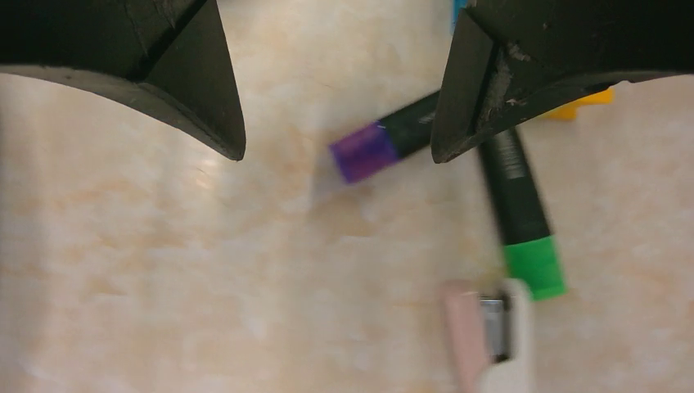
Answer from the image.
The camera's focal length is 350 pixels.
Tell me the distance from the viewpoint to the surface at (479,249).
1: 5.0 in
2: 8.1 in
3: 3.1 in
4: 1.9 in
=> 2
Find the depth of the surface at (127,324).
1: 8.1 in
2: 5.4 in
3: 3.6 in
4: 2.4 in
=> 1
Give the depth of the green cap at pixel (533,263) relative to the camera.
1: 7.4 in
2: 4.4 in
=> 1
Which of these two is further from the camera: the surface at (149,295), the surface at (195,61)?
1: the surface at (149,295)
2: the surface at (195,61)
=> 1
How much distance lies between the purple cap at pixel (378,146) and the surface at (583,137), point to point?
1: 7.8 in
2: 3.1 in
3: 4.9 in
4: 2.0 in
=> 3
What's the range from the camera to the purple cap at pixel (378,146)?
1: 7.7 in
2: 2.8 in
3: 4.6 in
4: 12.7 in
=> 1
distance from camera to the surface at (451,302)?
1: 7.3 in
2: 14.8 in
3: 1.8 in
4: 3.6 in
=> 1
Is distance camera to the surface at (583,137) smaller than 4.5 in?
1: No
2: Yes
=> 1
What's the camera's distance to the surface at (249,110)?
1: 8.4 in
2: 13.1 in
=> 1
